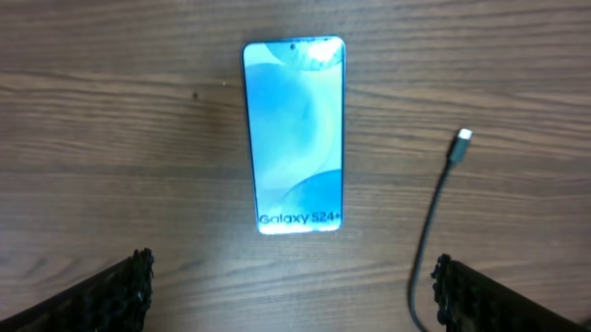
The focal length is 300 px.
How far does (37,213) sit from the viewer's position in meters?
0.258

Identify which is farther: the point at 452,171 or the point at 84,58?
the point at 452,171

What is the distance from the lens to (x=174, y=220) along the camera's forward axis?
26.6 cm

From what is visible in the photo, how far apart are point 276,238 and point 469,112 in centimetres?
19.8

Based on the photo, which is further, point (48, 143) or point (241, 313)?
point (241, 313)

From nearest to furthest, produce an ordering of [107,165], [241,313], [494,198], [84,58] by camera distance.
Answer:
[84,58] < [107,165] < [494,198] < [241,313]

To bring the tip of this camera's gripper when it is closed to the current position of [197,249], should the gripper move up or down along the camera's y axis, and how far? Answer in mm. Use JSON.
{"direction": "down", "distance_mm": 43}

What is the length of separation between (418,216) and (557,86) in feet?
0.502

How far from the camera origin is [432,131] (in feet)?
0.818

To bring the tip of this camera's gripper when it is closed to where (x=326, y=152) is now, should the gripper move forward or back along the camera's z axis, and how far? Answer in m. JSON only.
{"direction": "forward", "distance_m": 0.147}

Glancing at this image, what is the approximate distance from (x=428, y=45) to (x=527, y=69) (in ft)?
0.279

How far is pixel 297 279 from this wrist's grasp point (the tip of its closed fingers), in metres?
0.213

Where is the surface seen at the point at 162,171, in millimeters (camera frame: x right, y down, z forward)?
(-112, 4, 250)

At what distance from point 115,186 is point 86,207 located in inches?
1.39

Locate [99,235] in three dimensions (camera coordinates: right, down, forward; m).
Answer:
(-0.177, 0.062, 0.267)

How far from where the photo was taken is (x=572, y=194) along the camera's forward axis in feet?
0.903

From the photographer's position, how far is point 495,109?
245 mm

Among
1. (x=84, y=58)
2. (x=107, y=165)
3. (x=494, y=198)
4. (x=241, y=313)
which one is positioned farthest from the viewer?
(x=241, y=313)

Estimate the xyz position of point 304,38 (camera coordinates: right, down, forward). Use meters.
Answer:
(0.006, -0.092, 0.213)

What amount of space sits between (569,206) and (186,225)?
35.6cm

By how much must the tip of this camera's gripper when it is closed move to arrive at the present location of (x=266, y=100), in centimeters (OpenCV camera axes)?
(-2.2, -8.3, 13.1)

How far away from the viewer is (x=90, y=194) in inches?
9.99

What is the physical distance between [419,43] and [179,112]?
0.630 ft

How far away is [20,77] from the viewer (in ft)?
0.723

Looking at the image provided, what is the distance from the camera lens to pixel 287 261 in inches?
11.25

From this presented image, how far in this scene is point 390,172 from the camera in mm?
260
